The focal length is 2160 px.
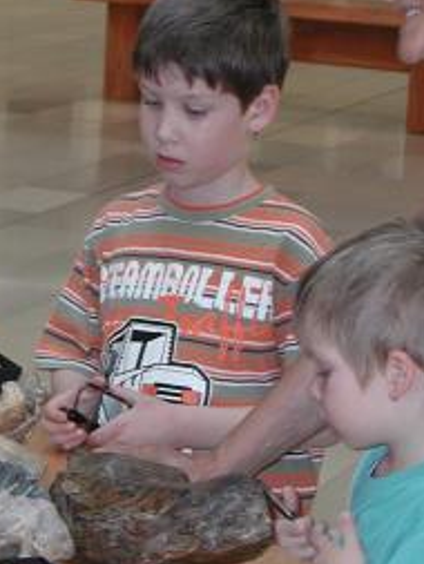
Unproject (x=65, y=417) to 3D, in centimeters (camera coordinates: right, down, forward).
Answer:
(-22, 21, 332)

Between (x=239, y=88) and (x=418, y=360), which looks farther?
(x=239, y=88)

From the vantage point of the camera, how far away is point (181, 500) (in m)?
2.70

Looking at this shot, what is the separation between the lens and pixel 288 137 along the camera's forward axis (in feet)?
38.6

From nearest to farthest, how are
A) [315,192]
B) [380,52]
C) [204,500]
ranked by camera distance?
[204,500], [315,192], [380,52]

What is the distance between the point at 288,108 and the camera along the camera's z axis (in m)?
13.0

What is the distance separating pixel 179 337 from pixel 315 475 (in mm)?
333

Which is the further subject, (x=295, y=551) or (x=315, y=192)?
(x=315, y=192)

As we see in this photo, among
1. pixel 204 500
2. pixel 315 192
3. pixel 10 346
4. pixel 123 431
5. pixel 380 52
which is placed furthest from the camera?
pixel 380 52

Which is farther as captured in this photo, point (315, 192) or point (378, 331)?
point (315, 192)

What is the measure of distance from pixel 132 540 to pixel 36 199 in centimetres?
688

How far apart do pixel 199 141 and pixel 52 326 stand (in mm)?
436

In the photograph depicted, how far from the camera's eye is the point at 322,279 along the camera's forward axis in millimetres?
2942

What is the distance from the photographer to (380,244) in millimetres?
2975

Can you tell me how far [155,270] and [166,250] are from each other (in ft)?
0.14

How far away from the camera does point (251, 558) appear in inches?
106

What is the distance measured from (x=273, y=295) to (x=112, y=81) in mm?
9042

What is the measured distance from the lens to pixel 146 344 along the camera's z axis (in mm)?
3719

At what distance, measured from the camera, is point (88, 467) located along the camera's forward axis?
281 centimetres

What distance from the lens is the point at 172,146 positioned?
3.73 metres

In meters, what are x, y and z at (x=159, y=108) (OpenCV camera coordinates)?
(-0.09, -0.31, 3.79)

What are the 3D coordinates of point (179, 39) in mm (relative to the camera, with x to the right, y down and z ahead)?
(-56, -424, 3753)

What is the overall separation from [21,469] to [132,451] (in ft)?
1.50
